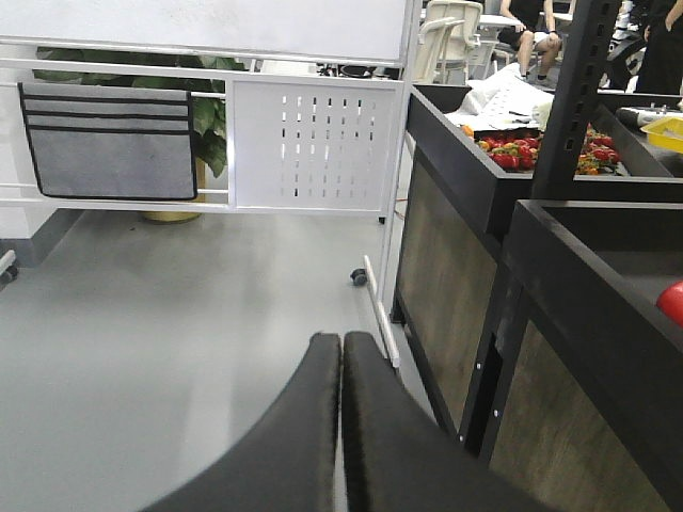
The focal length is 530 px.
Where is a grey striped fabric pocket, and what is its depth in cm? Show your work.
Pixel: (102, 143)
Edge pixels: (27, 140), (191, 144)
Apparent size = sqrt((191 - 27)^2 + (144 - 140)^2) = 164 px
Actual size ≈ 40.5 cm
Depth = focal length * actual size / apparent size = 530 * 40.5 / 164 = 130.9 cm
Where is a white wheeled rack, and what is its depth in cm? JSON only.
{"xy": [316, 141], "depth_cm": 142.0}
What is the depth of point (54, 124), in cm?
133.0
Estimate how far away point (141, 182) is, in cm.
142.4
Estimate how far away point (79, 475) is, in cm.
116.7
